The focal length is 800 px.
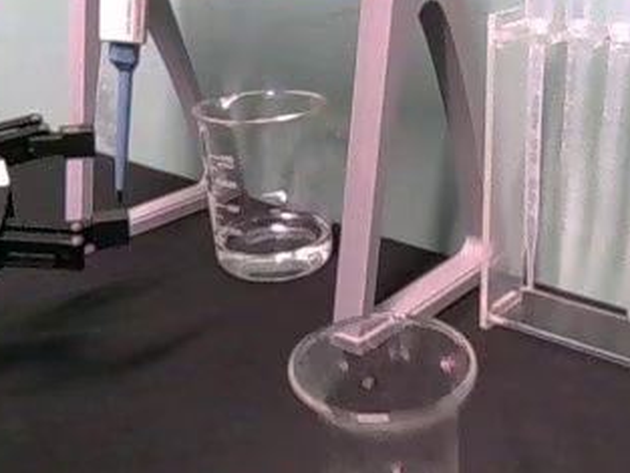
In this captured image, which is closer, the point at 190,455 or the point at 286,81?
the point at 190,455

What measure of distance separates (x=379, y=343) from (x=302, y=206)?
0.37 metres

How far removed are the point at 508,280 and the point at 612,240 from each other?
0.230ft

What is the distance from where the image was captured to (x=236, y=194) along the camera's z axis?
0.56 m

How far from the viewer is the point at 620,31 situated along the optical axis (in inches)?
15.43

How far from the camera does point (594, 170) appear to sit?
476 millimetres

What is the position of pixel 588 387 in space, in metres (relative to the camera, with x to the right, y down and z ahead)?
(0.150, 0.083, 0.418)

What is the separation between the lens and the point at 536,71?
43.9 centimetres

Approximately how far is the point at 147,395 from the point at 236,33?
35.5cm

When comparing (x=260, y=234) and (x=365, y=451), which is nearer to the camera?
(x=365, y=451)

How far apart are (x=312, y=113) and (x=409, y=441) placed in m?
0.38

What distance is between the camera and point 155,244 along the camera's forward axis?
25.67 inches

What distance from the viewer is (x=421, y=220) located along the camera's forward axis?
607 mm

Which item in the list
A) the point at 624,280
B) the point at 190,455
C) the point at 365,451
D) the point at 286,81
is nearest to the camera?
the point at 365,451

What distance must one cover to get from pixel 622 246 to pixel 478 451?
18.3 centimetres

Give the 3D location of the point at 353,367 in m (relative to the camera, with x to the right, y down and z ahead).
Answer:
(0.010, 0.035, 0.207)

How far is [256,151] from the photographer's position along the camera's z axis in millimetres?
537

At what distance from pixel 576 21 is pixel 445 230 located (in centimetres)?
21.7

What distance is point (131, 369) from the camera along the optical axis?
0.48 m

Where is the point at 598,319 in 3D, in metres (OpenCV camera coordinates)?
(0.176, 0.051, 0.477)

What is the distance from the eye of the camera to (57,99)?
949mm

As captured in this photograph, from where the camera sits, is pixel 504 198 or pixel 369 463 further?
pixel 504 198

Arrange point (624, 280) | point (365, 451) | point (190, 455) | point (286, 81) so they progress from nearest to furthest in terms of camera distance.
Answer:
point (365, 451) → point (190, 455) → point (624, 280) → point (286, 81)
